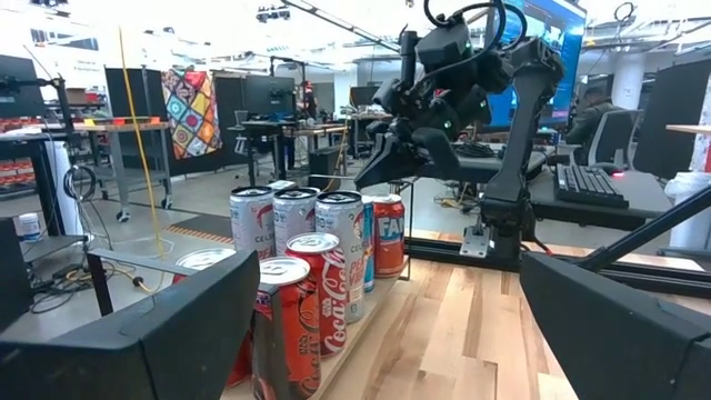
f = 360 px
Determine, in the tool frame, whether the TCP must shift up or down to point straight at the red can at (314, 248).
down

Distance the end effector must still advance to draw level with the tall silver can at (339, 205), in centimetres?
28.3

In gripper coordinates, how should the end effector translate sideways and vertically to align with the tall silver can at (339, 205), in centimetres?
left: 3.3; down: 8.4

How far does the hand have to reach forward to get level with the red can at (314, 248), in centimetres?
22.5

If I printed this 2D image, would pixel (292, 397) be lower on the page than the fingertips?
yes

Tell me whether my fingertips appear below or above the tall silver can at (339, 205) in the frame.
below

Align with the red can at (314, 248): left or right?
left

